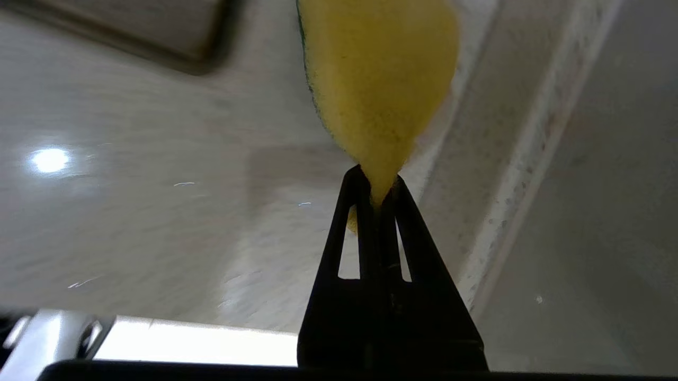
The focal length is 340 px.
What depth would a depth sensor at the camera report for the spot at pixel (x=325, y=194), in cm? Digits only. 16.0
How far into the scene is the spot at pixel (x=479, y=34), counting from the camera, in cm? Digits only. 15.5
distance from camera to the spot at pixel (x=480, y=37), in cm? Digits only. 15.5
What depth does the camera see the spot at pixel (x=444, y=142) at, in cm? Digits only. 16.6
